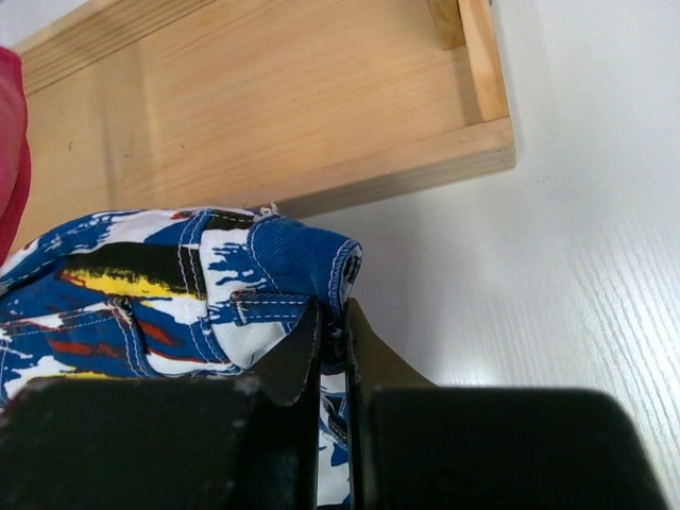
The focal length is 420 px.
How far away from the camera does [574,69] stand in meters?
0.26

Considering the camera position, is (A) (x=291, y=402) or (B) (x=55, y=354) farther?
(B) (x=55, y=354)

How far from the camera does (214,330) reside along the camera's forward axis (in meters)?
0.16

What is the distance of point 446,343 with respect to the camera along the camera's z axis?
27.9 centimetres

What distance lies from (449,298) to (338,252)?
6.43 inches

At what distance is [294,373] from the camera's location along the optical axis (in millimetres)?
83

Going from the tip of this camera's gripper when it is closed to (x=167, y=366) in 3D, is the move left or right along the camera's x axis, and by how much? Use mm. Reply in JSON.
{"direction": "left", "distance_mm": 68}

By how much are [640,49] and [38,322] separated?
0.35 metres

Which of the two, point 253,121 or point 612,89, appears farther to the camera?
point 253,121

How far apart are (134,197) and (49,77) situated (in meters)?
0.20

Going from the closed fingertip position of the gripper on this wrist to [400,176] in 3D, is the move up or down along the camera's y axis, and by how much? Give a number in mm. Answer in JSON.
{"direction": "up", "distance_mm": 66}

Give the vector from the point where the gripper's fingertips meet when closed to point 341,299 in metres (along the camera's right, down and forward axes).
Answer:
(0.003, -0.003, -0.013)

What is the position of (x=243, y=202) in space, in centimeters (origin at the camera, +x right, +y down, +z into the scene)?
(-6.9, -3.7, 29.2)

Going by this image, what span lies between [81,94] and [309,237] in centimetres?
43.8

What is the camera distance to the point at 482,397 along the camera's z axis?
34 mm

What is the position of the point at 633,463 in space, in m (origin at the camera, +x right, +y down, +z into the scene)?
(0.021, 0.015, 0.030)

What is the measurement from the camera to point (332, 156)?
1.046ft

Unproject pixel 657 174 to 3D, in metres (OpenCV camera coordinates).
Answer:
(0.184, -0.046, 0.239)

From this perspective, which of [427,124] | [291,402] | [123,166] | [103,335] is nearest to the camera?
[291,402]

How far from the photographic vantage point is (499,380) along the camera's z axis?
26.4 cm

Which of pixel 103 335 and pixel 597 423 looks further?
pixel 103 335

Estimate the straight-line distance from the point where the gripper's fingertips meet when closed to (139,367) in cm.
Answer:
8.9

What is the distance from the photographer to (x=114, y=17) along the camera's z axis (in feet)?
1.27

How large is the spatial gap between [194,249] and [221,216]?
0.02 metres

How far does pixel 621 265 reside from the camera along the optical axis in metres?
0.24

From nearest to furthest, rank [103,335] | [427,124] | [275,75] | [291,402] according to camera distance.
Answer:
1. [291,402]
2. [103,335]
3. [427,124]
4. [275,75]

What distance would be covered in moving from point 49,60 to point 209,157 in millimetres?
235
